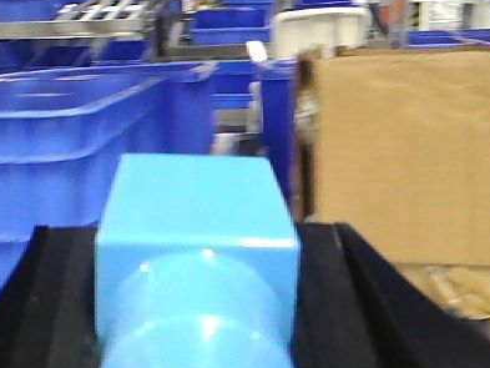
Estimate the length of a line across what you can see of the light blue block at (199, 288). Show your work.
Actual size ≈ 3.0 cm
Endpoints: (96, 287), (295, 289)
Size in pixels = sqrt((295 - 96)^2 + (289 - 287)^2) = 199 px
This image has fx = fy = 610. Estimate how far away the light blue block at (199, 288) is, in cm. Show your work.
Depth = focal length * actual size / size in pixels = 610 * 3.0 / 199 = 9.2 cm
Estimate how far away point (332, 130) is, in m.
0.449
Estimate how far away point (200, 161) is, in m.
0.116
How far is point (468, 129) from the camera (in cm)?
43.1
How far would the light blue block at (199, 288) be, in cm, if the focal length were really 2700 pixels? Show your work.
Depth = focal length * actual size / size in pixels = 2700 * 3.0 / 199 = 40.7 cm
